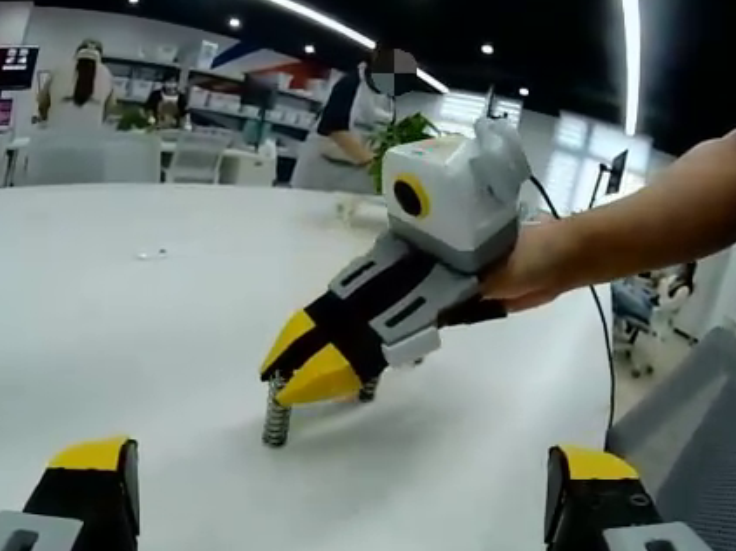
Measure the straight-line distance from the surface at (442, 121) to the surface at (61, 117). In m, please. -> 4.969 meters.
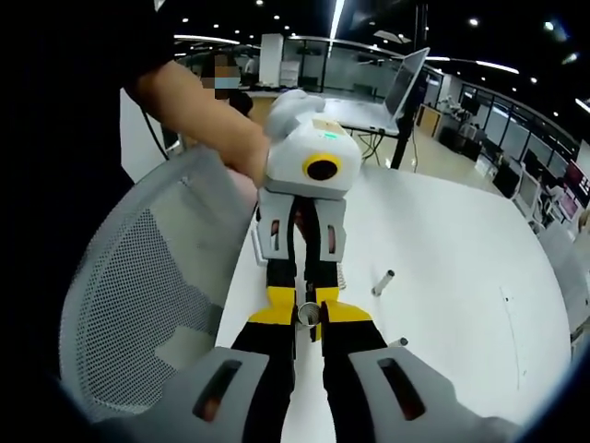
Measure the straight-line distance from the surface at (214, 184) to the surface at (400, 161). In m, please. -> 0.636 meters.
